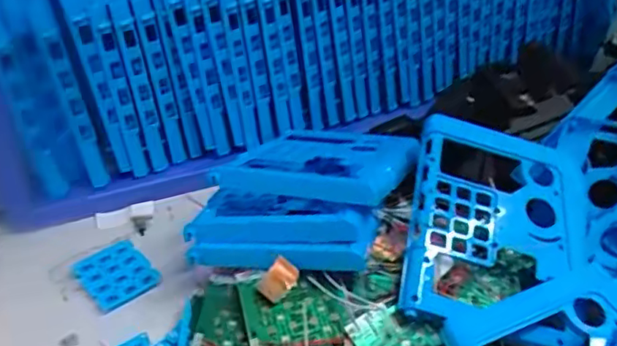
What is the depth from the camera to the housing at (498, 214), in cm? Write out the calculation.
Edge pixels: (442, 115), (442, 316)
Real size across the line of sight ~ 14.7 cm
Size in pixels = 316 - 115 = 201 px
Focal length ~ 590 px
Distance from the camera = focal length * real size / size in pixels = 590 * 14.7 / 201 = 43.1 cm
